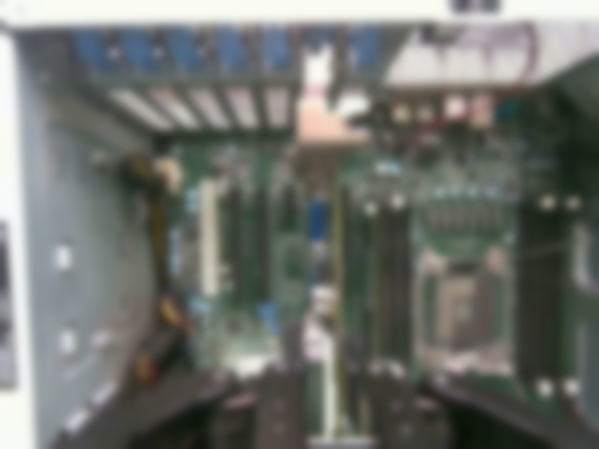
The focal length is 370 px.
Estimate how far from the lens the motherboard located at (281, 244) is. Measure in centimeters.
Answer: approx. 28.6 cm
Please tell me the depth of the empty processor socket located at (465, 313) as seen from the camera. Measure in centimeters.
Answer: approx. 29.1 cm
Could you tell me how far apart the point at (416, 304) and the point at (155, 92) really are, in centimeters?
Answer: approx. 23.3 cm
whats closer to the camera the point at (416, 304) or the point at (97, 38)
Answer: the point at (97, 38)
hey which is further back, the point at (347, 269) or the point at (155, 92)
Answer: the point at (347, 269)
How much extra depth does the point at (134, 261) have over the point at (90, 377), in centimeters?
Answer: approx. 5.8 cm
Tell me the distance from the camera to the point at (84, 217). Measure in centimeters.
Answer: approx. 18.3 cm
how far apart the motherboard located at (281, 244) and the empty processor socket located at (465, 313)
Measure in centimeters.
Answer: approx. 15.6 cm
